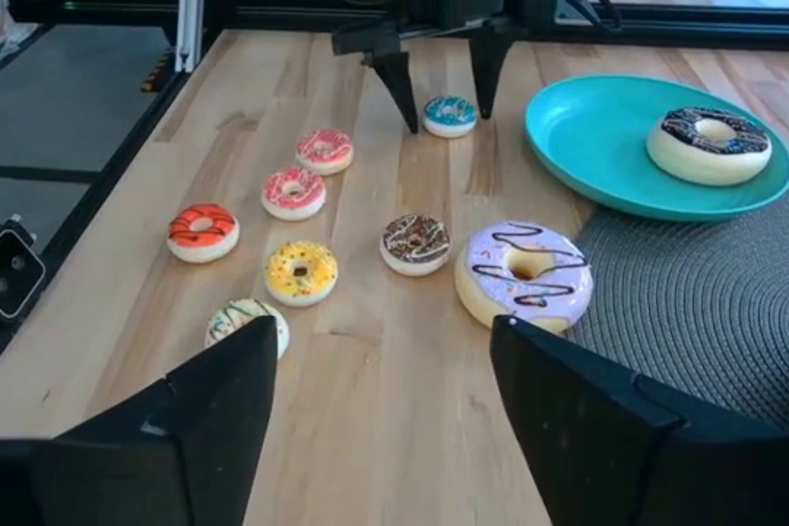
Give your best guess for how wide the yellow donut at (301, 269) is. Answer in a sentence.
I'd put it at 4.6 cm.

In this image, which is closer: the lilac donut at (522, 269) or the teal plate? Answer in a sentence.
It's the lilac donut.

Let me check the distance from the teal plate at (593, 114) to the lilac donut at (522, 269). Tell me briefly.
Straight line: 23.1 cm.

